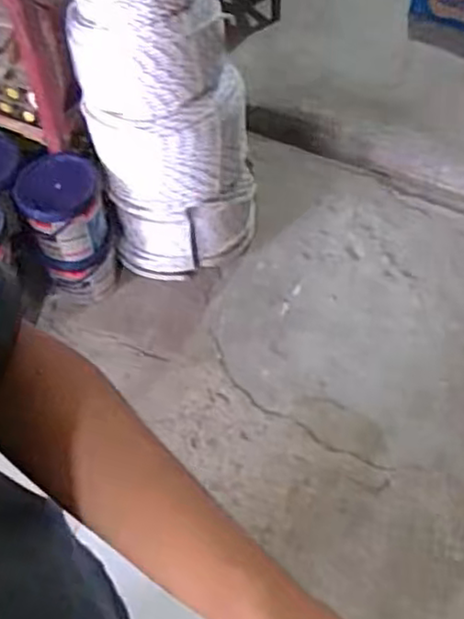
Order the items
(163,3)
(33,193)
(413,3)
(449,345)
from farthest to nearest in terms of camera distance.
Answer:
(413,3) → (449,345) → (33,193) → (163,3)

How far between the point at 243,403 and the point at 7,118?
86.8 centimetres

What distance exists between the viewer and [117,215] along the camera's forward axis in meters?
1.634

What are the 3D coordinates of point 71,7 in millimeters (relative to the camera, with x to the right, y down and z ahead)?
(-321, -601, 1315)

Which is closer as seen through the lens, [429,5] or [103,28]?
[103,28]

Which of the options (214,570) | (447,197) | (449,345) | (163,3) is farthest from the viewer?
(447,197)

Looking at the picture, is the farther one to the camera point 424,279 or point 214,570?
point 424,279

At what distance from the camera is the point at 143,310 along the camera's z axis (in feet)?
5.647

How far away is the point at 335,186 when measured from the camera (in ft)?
6.327

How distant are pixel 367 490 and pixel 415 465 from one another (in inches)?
4.62

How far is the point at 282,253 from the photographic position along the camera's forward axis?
6.061 feet

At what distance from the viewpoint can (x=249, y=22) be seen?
2393mm

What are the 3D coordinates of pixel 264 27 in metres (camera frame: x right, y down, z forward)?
(0.113, -0.987, 2.317)

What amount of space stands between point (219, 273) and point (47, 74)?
0.652m

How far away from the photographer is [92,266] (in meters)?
1.647

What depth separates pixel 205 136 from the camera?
56.93 inches

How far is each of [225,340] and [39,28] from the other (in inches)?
32.52

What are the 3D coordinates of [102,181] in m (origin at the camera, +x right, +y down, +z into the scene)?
(-0.292, -0.289, 1.523)

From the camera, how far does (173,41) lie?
127.9 cm

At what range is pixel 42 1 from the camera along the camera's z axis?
1362 mm

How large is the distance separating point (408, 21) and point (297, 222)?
103.4cm

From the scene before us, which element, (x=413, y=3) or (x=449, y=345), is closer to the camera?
(x=449, y=345)

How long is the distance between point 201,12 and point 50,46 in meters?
0.350
